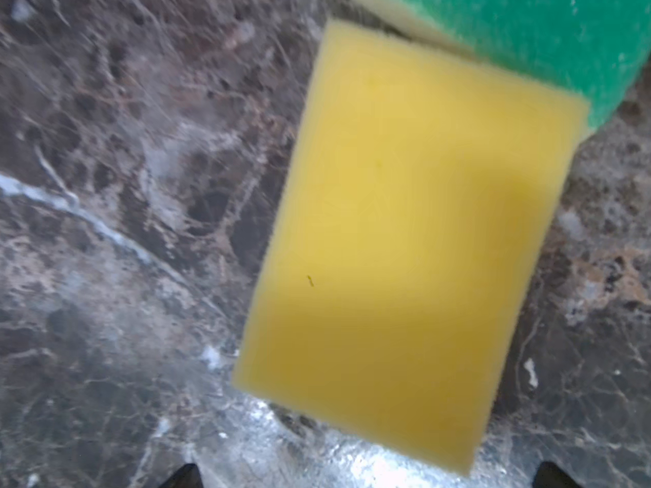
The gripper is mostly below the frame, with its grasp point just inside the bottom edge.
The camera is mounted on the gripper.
[request] Distance and direction, both horizontal and vertical, from the gripper's aim to the pale yellow sponge at pixel 437,145?
[reply] 0.8 in right, 3.0 in up
[request] Gripper vs the bright green sponge at pixel 577,36 in the camera picture: move up or move down to point straight at it?
[reply] up
[request] What's the left-right separation from the fingertips to the bright green sponge at pixel 577,36?
[reply] 2.4 in right
[request] How far is it, along the gripper's heading, from the fingertips to the bright green sponge at pixel 577,36?
[reply] around 2.1 in
